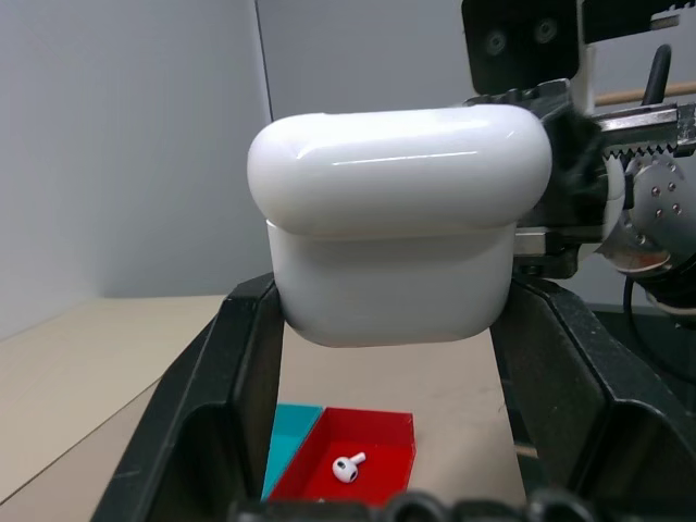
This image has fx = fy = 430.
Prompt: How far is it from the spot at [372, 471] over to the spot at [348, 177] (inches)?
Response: Around 11.6 in, point to point.

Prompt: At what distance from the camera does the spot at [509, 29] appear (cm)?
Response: About 15.1 cm from the camera.

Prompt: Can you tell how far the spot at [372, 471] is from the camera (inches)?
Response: The spot at [372, 471] sits about 12.2 in away.

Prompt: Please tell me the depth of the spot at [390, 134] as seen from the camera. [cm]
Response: It's about 6.8 cm away.

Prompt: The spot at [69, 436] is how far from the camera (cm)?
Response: 39.6 cm or so.

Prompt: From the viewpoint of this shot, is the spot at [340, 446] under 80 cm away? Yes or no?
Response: yes

